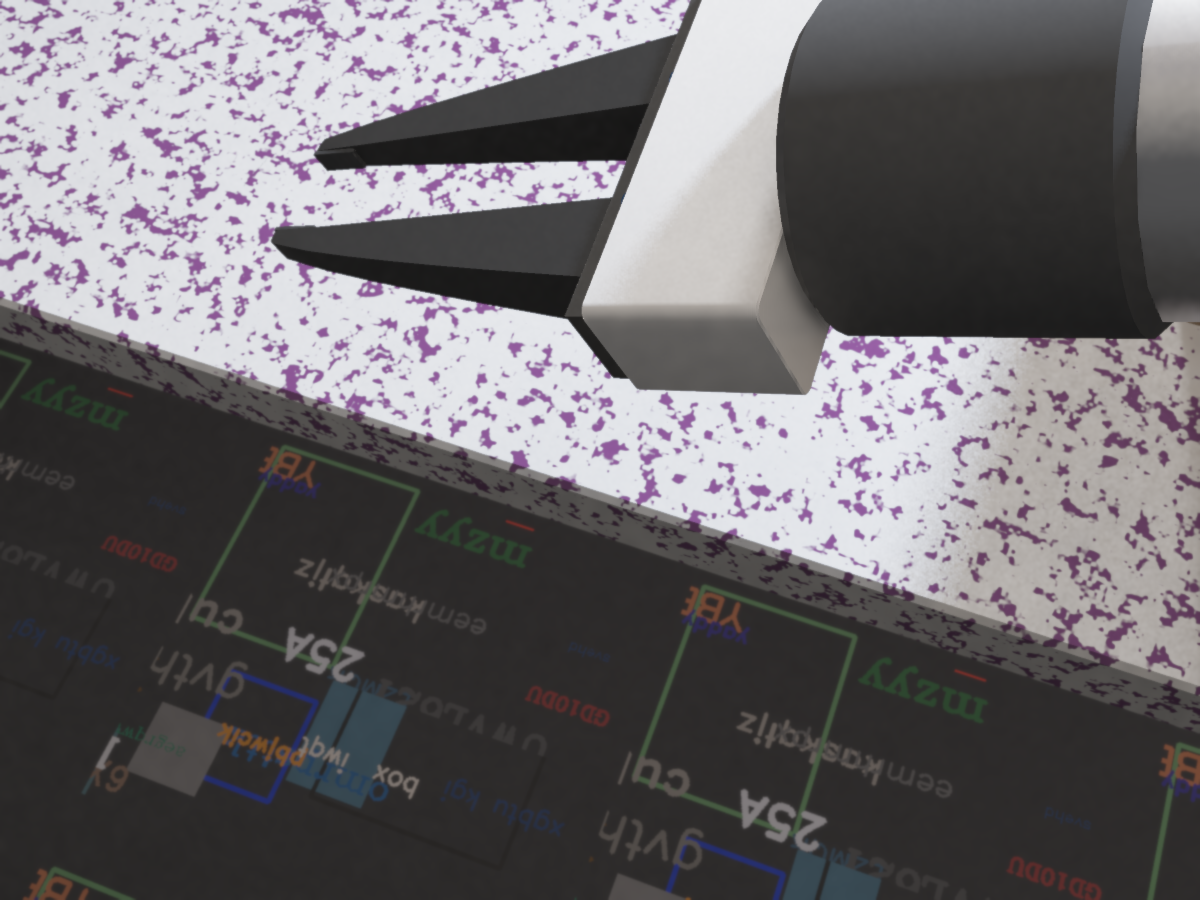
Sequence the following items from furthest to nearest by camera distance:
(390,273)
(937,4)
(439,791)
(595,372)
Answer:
1. (439,791)
2. (595,372)
3. (390,273)
4. (937,4)

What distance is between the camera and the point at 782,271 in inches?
10.61

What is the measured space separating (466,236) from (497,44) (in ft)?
0.767

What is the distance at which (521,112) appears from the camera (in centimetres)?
33.8

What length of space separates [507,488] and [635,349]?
0.180 metres

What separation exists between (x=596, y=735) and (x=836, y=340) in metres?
0.626

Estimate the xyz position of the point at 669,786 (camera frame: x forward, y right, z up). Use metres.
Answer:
(1.018, 0.050, -0.241)

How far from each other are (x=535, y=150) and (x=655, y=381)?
8.0 cm

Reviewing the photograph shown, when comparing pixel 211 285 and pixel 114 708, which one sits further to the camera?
pixel 114 708

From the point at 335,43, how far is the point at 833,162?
12.91 inches

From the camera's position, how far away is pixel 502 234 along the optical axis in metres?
0.316

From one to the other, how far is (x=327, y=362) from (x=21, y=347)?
84.9cm

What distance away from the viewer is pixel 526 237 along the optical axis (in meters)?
0.311

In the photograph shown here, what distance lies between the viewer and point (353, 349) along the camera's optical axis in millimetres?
468

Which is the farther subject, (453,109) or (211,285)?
(211,285)

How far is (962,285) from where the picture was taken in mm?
255

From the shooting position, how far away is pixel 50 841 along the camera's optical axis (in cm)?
100.9

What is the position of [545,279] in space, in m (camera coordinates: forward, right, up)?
(0.303, -0.012, 0.036)

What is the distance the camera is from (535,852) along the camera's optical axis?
99.8 centimetres

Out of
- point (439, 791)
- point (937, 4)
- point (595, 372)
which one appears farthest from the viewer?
point (439, 791)

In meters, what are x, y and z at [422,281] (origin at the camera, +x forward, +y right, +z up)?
(0.334, -0.042, 0.040)

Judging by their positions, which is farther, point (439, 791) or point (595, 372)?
point (439, 791)

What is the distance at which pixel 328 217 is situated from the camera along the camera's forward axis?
49.5 cm
